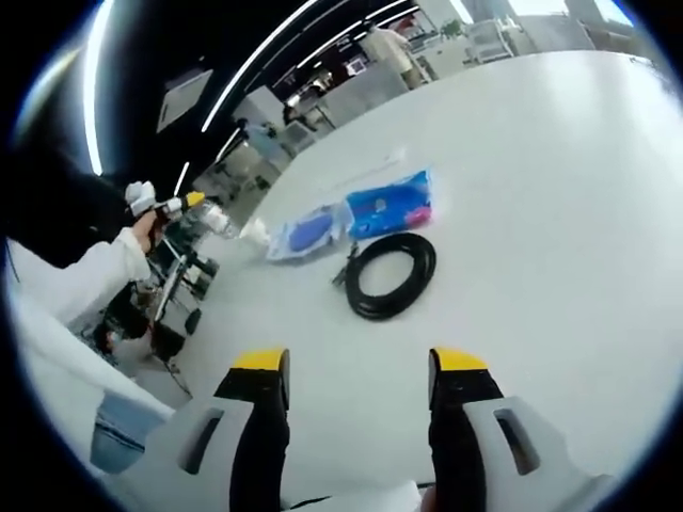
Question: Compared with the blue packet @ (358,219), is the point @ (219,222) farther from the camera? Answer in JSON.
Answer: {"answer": true}

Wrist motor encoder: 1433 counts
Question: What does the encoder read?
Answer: 1433 counts

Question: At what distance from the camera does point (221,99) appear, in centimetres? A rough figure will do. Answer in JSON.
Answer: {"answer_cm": 330}

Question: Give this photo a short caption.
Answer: Gripper above a white table

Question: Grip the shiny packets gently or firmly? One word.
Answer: Gently

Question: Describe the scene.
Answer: A gripper with yellow-tipped jaws is held over a white table with a coiled black cable and blue packets on it. On the left, someone in white sleeves is holding another yellow-tipped gripper. Behind them is a room with more desks, people and long ceiling lights.

